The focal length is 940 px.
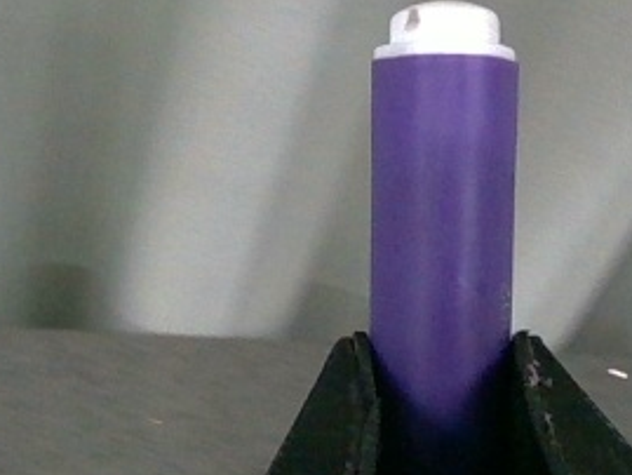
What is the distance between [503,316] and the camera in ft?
0.308

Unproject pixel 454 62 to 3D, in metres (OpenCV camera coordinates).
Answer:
(0.014, -0.017, 0.091)

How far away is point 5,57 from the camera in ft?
1.157

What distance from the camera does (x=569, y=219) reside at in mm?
419

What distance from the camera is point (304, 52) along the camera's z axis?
1.076 ft

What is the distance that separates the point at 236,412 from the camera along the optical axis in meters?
0.424

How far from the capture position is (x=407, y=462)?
9.2 centimetres

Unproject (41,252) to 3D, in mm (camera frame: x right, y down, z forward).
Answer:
(-126, 7, 436)

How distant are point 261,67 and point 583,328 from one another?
27.4 centimetres

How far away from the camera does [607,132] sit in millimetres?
388

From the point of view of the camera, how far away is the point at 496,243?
0.093 m

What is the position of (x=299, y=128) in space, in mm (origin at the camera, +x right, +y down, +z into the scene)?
(-6, -42, 354)

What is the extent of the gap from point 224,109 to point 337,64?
0.045 metres

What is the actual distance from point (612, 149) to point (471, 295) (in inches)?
12.64

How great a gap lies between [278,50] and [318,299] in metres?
0.167

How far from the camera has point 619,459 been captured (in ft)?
0.264

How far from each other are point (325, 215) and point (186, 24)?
0.361 feet

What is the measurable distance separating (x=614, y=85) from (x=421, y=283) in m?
0.313
